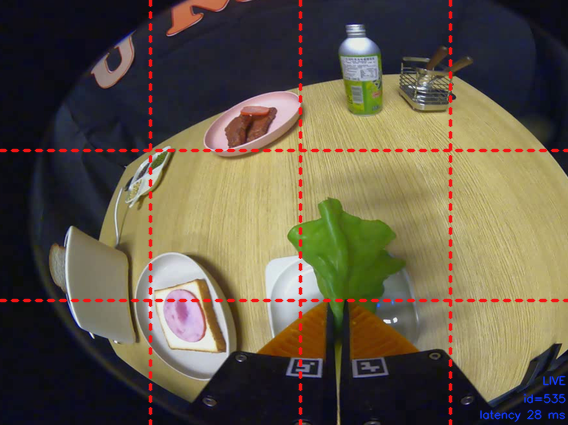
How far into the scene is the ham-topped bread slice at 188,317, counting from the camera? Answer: Maybe 20.3 cm.
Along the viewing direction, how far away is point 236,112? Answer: Around 43.2 cm.
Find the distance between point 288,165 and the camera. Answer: Around 29.7 cm.
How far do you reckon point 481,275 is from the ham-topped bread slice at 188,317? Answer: They're about 32.2 cm apart.
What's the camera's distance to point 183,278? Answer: Around 25.3 cm.
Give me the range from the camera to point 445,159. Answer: That's 20.0 cm.
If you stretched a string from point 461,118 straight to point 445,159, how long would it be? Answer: approx 13.2 cm
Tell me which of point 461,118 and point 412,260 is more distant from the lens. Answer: I'd go with point 461,118.
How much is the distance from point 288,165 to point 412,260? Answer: It comes to 21.6 cm.
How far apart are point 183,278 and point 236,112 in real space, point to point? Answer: It's about 40.0 cm.
